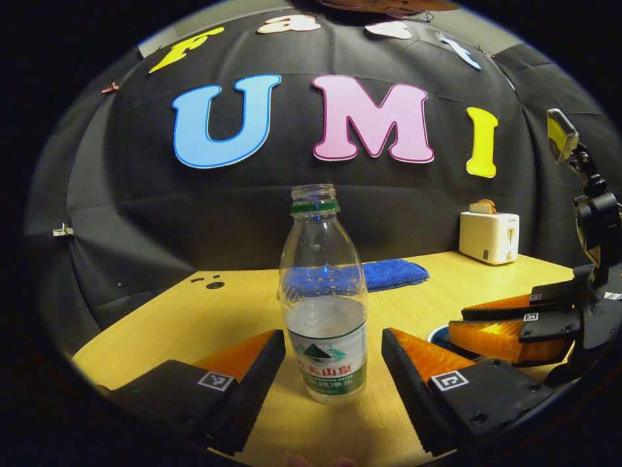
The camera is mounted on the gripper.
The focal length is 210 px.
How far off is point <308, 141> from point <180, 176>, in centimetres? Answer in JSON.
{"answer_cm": 35.7}
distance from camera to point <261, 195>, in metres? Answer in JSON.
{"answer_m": 0.507}
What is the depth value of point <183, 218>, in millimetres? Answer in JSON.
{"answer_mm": 513}
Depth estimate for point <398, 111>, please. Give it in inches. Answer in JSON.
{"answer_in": 17.7}
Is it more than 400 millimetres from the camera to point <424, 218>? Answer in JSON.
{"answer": true}
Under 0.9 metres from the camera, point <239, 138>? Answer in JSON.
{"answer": true}
